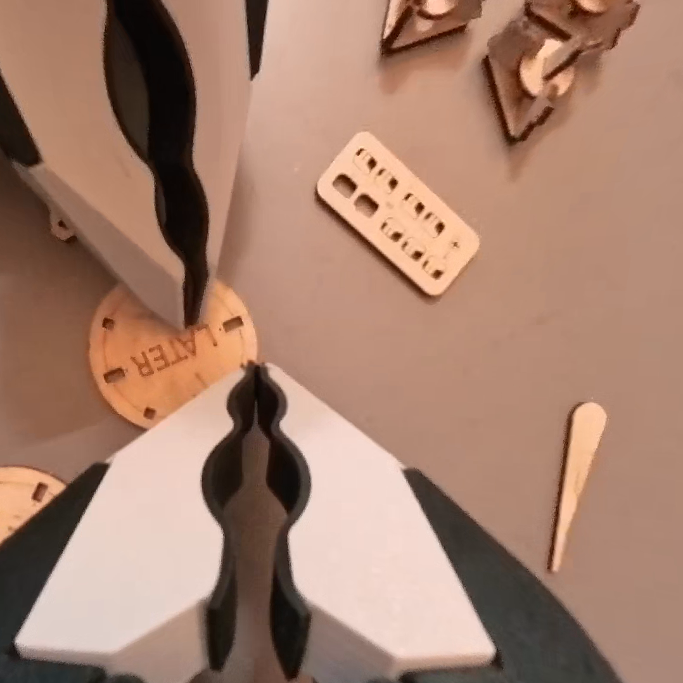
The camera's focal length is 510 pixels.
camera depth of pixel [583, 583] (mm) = 189
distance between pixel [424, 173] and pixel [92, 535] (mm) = 153
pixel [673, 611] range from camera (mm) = 198
